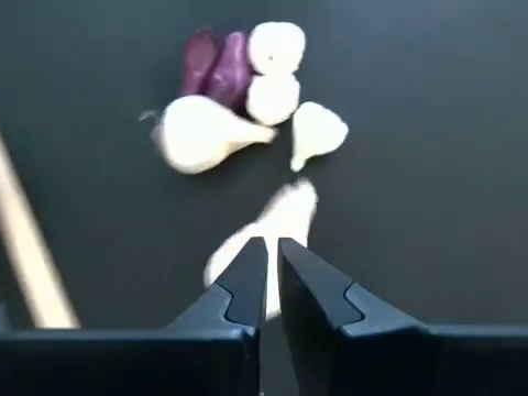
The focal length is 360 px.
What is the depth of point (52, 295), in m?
0.24
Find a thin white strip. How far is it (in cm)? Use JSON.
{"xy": [50, 306], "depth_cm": 24.4}
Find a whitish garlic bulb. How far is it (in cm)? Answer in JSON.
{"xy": [320, 130], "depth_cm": 21.9}
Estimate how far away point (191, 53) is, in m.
0.24
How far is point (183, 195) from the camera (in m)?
0.25
